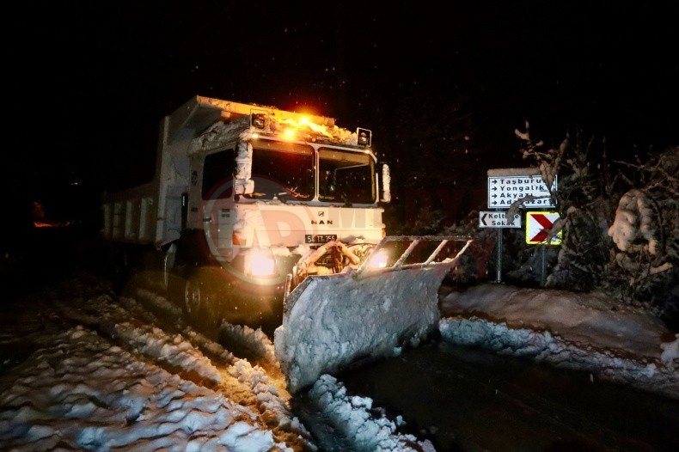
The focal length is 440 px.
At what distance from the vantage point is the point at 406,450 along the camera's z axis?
341 centimetres

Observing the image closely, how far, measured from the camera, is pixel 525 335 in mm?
6137

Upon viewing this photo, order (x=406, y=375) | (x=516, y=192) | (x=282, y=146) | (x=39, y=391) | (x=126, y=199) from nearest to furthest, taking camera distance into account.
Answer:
(x=39, y=391)
(x=406, y=375)
(x=282, y=146)
(x=516, y=192)
(x=126, y=199)

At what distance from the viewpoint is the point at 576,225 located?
7.90m

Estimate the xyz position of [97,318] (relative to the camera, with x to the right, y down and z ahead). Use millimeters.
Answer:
(-4285, 1636, 7781)

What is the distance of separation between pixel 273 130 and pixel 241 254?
1.78m

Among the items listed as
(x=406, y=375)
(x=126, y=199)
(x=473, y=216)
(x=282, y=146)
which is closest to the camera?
(x=406, y=375)

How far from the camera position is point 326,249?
215 inches

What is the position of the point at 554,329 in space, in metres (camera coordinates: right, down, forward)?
(3.01, 1.45, 6.14)

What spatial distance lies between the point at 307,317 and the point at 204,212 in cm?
317

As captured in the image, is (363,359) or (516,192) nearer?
(363,359)

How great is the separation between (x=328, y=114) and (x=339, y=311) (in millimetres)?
16864

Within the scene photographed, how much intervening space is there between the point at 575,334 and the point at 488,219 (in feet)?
9.01

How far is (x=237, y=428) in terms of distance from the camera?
359 cm

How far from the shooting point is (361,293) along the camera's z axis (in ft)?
17.5

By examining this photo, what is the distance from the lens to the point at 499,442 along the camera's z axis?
3.77 meters

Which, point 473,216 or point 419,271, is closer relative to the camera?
point 419,271

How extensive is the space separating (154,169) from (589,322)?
8.01 meters

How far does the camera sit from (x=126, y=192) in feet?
35.1

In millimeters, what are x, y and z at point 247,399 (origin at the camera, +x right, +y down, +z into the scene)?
(-941, 1780, 4516)

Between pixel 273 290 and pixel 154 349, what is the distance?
74.6 inches

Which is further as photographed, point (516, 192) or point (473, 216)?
point (473, 216)

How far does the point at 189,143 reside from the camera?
7.97 meters
